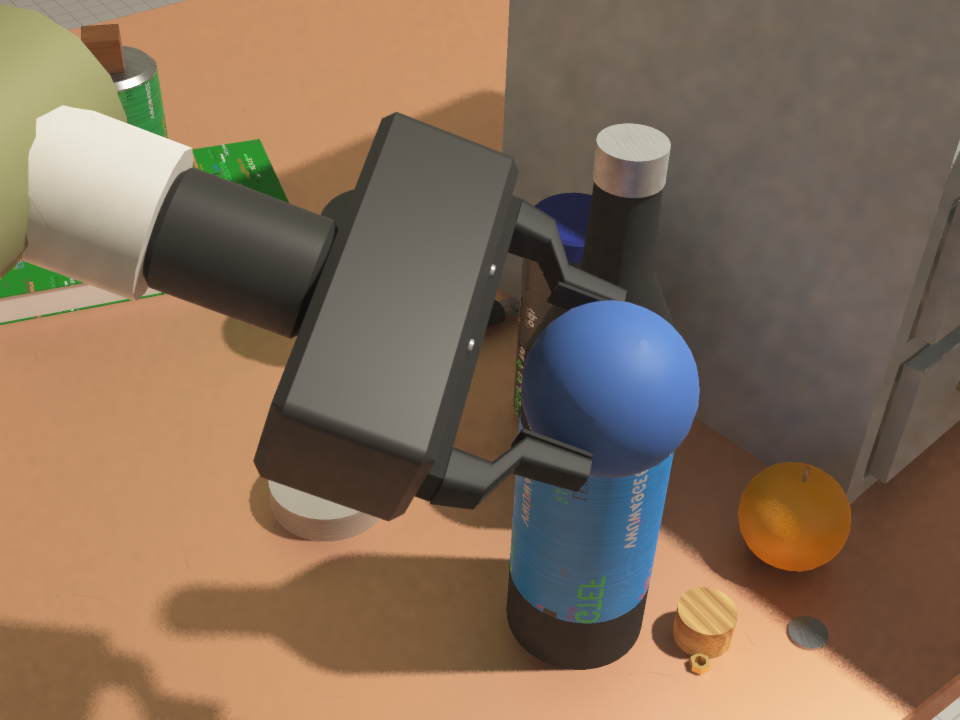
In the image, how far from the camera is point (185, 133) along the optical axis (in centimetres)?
108.2

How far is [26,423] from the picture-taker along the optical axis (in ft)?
2.61

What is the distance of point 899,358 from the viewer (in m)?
0.69

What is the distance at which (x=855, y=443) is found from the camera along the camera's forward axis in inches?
28.50

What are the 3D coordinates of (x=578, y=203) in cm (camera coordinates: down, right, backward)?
(-9.3, 5.8, -73.2)

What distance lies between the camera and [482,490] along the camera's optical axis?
41.3 centimetres

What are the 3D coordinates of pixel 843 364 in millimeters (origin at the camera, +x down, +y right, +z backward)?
(3, 207, -705)

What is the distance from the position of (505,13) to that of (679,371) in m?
0.93

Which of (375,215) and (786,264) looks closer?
(375,215)

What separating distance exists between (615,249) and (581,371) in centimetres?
10.2

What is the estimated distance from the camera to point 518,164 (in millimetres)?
844

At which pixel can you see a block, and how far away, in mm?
(105, 46), 842 mm

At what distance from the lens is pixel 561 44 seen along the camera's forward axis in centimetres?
76.3

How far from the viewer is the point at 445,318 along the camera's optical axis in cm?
42.1

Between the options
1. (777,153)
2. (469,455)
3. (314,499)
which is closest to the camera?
(469,455)

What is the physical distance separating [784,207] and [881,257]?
63mm

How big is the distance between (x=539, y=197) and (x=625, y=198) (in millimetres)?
346

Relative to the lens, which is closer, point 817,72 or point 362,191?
point 362,191

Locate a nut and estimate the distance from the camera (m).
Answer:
[701,659], 0.668 m
